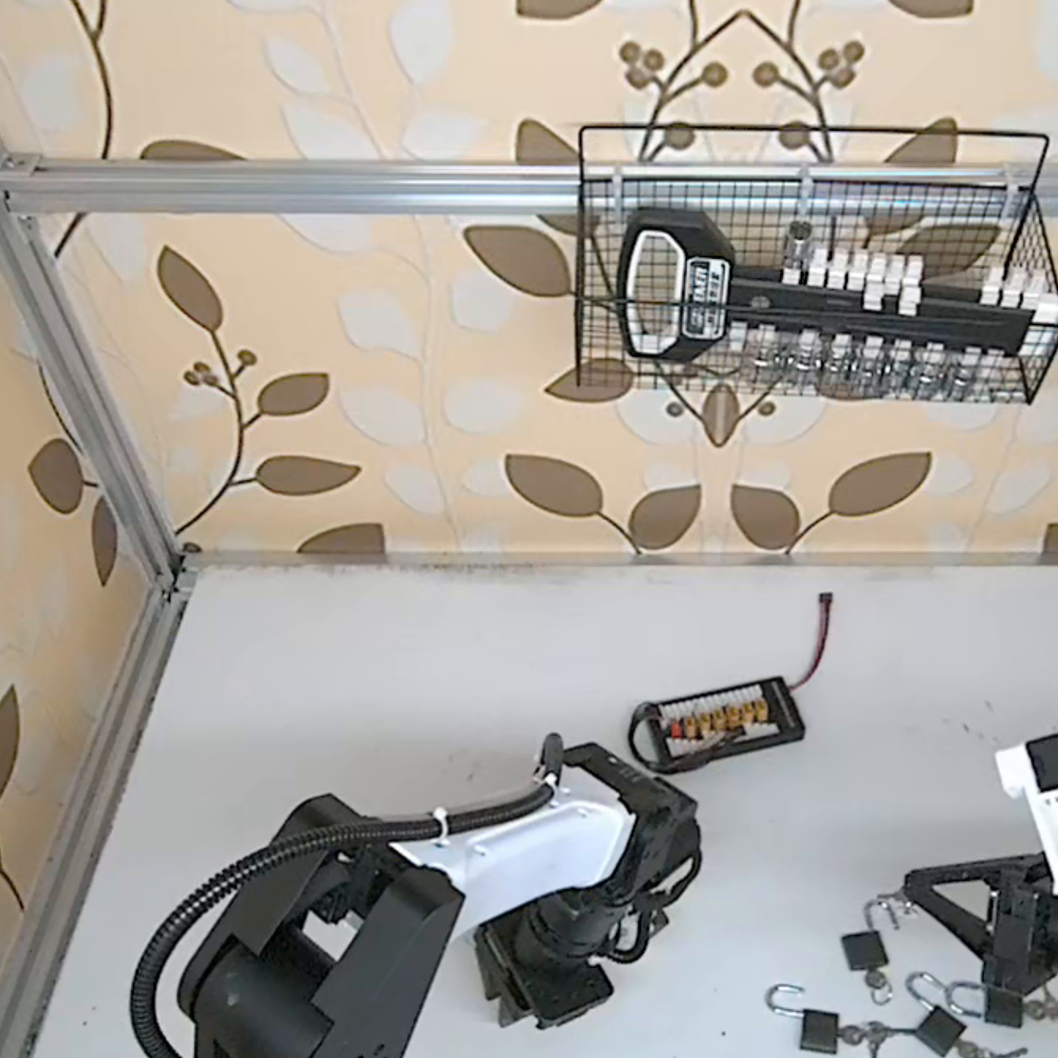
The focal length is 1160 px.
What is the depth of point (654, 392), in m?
1.12
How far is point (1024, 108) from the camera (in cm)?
90.0
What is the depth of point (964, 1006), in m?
0.92
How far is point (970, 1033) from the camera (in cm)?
90.2
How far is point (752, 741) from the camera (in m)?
1.08
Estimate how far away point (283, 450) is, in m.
1.16
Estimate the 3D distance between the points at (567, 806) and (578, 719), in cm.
44.2
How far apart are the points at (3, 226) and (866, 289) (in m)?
0.70
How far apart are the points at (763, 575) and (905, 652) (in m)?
0.18
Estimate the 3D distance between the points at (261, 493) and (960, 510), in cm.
73.2
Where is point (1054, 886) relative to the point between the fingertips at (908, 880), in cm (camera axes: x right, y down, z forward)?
6.5, -1.0, -8.0
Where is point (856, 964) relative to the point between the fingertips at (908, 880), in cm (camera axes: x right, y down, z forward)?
0.1, 10.0, 19.0
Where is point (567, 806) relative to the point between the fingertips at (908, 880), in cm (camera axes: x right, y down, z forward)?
-21.3, -5.8, -9.1
